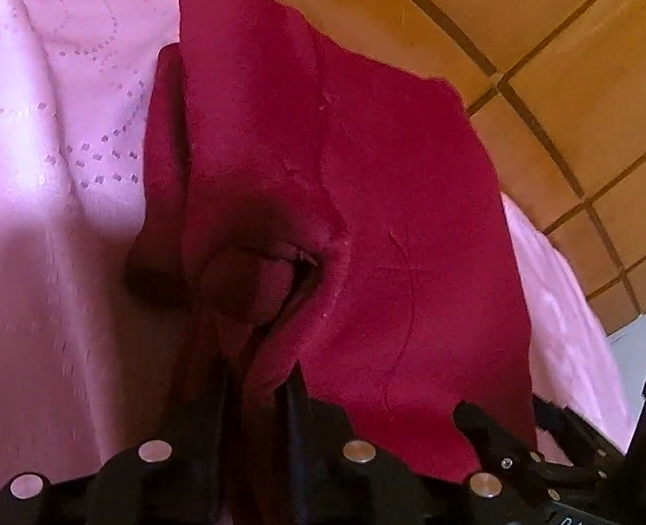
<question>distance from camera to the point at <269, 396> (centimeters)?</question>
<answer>9.5 centimeters</answer>
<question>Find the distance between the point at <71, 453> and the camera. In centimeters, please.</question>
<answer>9.1 centimeters</answer>
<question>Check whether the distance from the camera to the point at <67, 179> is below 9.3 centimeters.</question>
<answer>Nope</answer>
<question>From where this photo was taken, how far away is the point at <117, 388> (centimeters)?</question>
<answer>11.1 centimeters</answer>
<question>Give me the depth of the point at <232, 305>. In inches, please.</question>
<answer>3.8 inches</answer>
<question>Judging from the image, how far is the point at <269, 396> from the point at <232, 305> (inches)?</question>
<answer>0.9 inches</answer>
